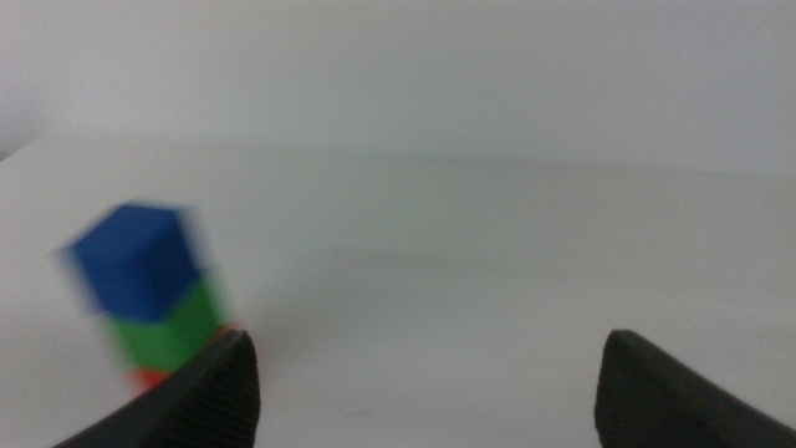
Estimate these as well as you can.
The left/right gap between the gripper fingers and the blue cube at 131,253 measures 15.7 cm left.
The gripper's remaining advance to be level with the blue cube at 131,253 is 19.1 cm.
